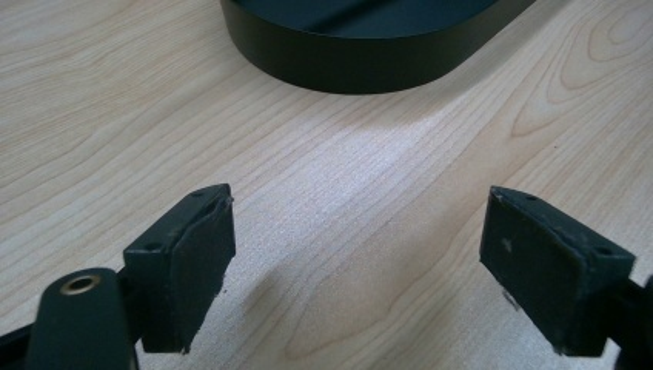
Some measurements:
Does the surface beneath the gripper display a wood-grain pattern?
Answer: Yes, it does
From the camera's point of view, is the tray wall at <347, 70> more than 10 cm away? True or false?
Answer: True.
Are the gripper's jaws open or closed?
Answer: Open
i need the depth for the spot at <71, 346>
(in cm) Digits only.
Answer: 4.8
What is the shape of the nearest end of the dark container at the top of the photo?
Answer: The nearest end of the container is rounded.
